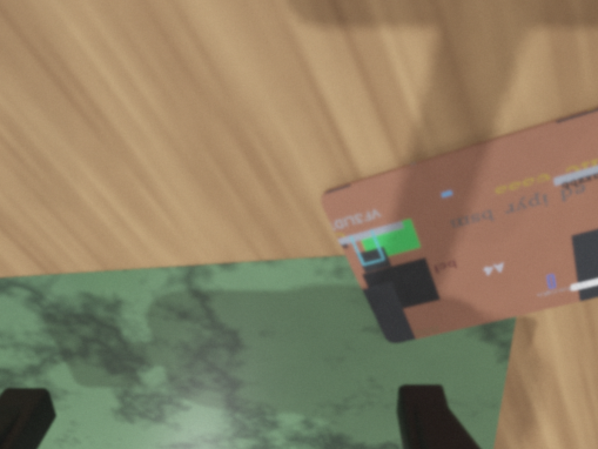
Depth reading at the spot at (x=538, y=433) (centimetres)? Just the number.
17.1

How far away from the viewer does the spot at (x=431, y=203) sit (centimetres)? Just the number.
11.6

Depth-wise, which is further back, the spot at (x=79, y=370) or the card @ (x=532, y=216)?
spot at (x=79, y=370)

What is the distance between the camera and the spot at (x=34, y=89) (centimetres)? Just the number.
10.6

